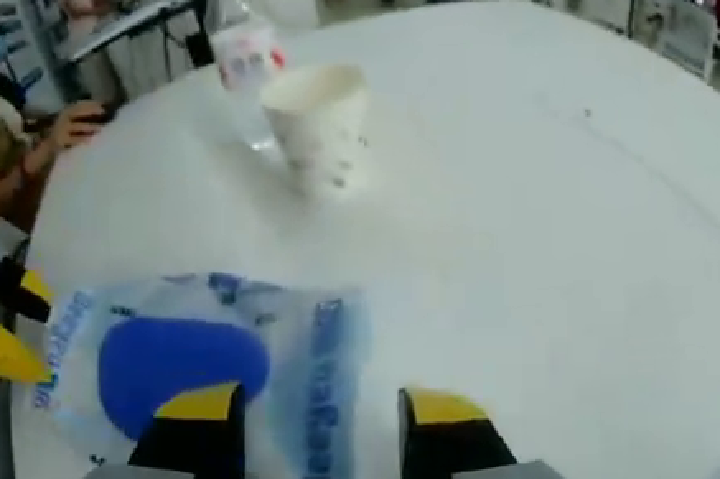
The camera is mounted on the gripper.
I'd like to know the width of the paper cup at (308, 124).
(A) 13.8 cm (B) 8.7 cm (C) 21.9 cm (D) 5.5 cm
(D)
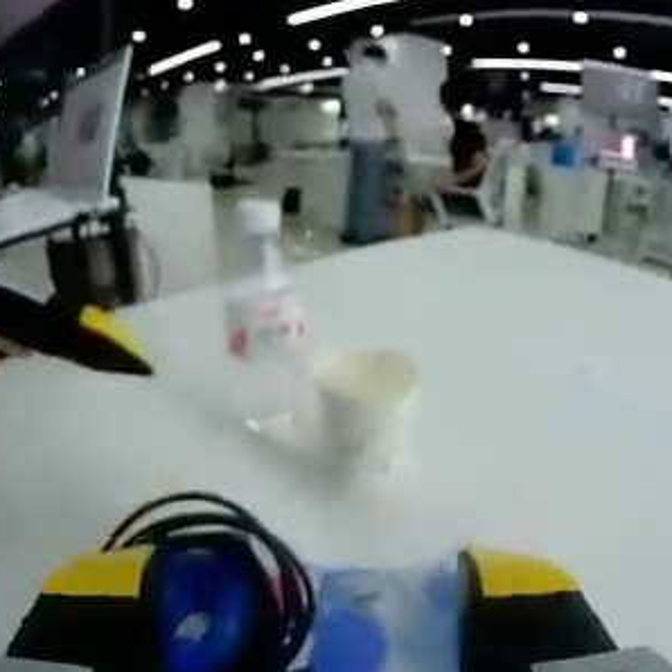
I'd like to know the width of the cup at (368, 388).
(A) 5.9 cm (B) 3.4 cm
(A)
